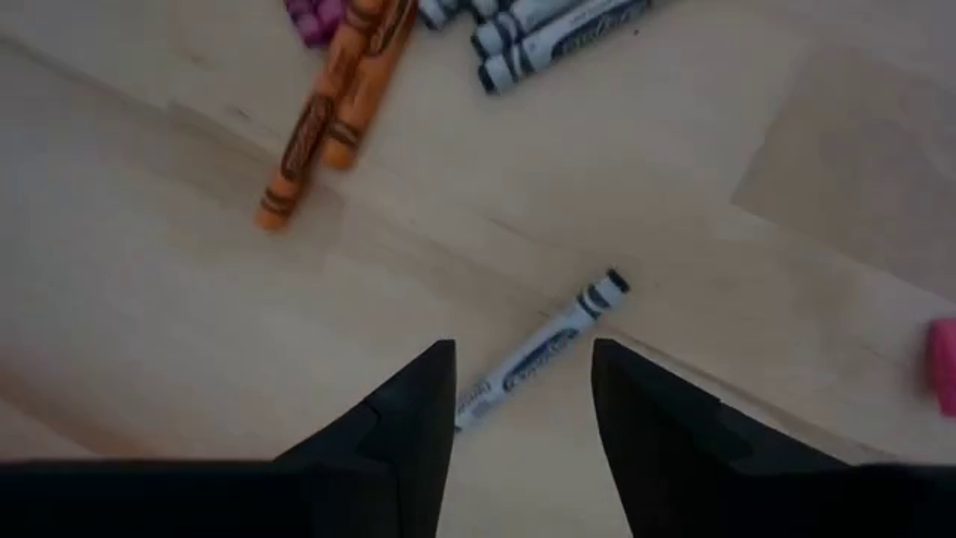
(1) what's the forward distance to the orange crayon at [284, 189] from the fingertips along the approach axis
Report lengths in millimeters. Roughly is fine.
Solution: 59mm
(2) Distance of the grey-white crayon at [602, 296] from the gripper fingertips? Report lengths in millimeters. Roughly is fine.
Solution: 42mm
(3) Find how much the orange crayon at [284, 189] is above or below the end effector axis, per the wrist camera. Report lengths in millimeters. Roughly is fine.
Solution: 26mm up
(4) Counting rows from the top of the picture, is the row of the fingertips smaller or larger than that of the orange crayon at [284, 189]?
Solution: larger
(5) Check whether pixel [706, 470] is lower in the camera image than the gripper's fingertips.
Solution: yes
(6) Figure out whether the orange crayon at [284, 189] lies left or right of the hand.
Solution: left
